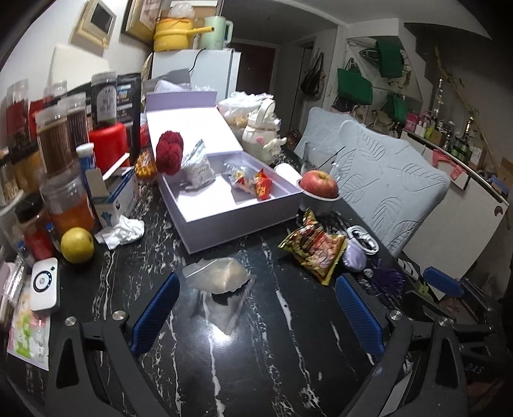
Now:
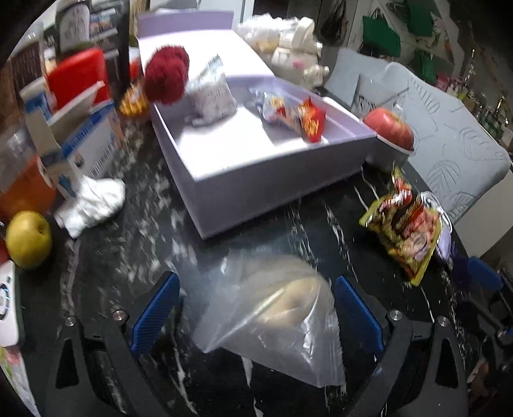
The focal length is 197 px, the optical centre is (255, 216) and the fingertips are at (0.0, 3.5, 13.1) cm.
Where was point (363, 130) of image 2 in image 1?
[295, 189]
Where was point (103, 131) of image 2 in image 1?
[129, 188]
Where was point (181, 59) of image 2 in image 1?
[179, 144]
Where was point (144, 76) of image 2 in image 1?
[154, 151]
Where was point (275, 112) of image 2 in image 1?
[236, 182]
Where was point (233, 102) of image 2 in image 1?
[212, 174]
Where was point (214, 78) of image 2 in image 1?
[199, 158]
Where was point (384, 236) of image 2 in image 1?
[296, 253]
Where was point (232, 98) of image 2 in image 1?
[212, 171]
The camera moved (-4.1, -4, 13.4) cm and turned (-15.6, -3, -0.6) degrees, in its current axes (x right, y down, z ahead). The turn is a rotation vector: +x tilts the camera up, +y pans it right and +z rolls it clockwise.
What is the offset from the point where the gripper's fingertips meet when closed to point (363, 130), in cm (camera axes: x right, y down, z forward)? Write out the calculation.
Match in image 1: (295, 189)
Lens distortion: too large to triangulate
Depth by eye ≈ 20.6 cm
Right of the camera ≈ 13.8 cm
Down from the camera ≈ -11.0 cm
Offset = (right, down, depth) - fingertips = (13.8, -11.0, 20.6) - (0.0, 3.5, 13.1) = (13.8, -14.5, 7.5) cm
Is that point where the fingertips would close? no
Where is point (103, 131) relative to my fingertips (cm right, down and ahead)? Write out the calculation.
Match in image 1: (129, 188)
Lens distortion: too large to triangulate
Depth by eye ≈ 16.1 cm
Right of the camera ≈ -17.6 cm
Down from the camera ≈ -9.8 cm
Offset = (right, down, depth) - fingertips = (-17.6, -9.8, 16.1) - (0.0, 3.5, 13.1) = (-17.6, -13.3, 3.0) cm
Is that point where the fingertips would close? no
